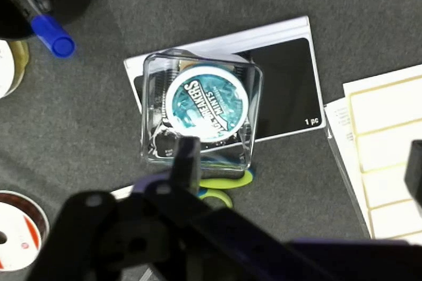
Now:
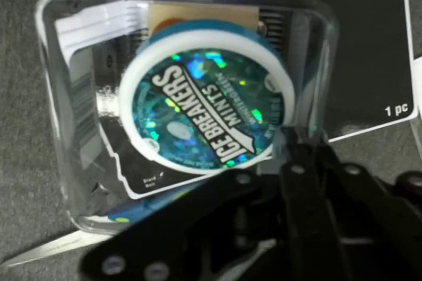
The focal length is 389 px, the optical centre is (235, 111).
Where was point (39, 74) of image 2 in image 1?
[123, 93]
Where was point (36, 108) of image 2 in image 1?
[117, 112]
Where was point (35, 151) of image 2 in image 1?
[113, 136]
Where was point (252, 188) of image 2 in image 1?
on the gripper
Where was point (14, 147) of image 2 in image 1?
[103, 132]
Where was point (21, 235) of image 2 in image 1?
[98, 186]
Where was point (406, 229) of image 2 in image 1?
on the gripper
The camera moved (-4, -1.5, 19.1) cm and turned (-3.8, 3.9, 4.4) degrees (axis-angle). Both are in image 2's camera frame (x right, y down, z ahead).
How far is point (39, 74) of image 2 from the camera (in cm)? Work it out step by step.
In image 1: (123, 93)
Lens distortion: small
Corrected for the turn = (123, 93) rotated by (3.8, -3.9, -4.4) degrees = (91, 76)
Shift in x = 91 - 39 = 52 px
Pixels from centre = 91 - 235 = -144 px
Depth = (focal length * move right - pixels from centre * move ahead) / shift = (389 * (-4) - (-144) * 19.1) / 52 = (-1556 - (-2750.4)) / 52 = 1194.4 / 52 = 23.0 cm
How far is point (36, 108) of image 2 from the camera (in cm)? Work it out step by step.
In image 1: (117, 112)
Lens distortion: small
Corrected for the turn = (117, 112) rotated by (3.8, -3.9, -4.4) degrees = (87, 96)
Shift in x = 87 - 36 = 51 px
Pixels from centre = 87 - 235 = -148 px
Depth = (focal length * move right - pixels from centre * move ahead) / shift = (389 * (-4) - (-148) * 19.1) / 51 = (-1556 - (-2826.8)) / 51 = 1270.8 / 51 = 24.9 cm
